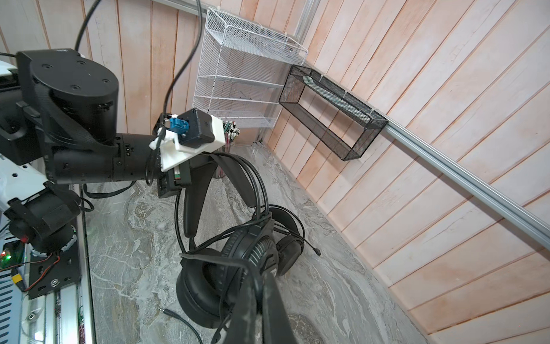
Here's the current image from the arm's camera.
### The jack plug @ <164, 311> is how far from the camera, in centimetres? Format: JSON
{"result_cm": 38.9}

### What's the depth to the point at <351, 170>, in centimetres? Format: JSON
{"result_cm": 75.0}

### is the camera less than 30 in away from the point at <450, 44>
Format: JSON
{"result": true}

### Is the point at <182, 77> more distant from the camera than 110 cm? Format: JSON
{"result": false}

